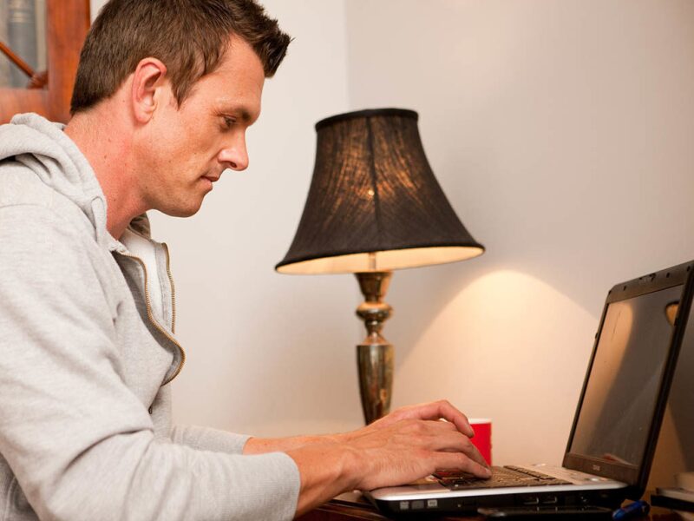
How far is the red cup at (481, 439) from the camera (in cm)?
131.6
